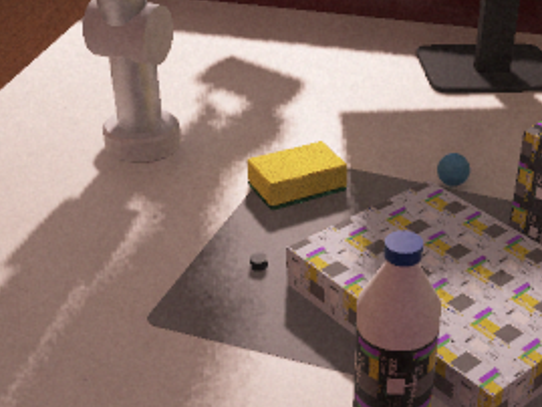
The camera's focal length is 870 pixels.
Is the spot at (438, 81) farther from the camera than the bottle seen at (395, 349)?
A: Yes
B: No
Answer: A
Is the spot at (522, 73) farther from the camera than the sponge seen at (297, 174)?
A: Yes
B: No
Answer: A
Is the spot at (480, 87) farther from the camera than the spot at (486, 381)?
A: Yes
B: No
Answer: A
